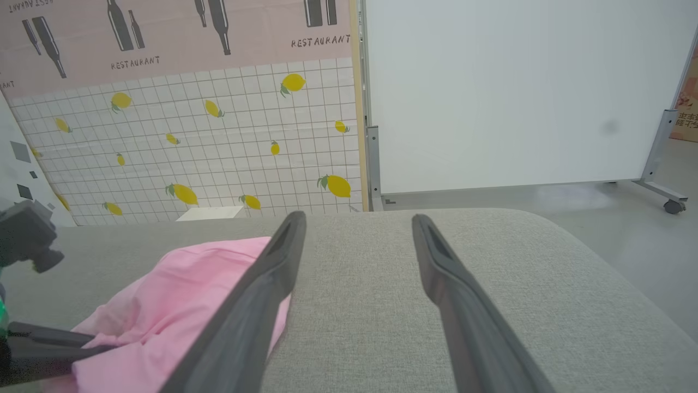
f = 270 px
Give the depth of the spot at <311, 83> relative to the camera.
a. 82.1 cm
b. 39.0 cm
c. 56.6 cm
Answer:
a. 82.1 cm
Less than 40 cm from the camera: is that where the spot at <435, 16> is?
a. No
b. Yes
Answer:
a. No
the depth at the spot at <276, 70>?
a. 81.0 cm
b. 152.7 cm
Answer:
a. 81.0 cm
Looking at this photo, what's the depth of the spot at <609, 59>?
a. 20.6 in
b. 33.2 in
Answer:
b. 33.2 in
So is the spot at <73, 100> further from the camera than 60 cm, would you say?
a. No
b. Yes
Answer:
b. Yes
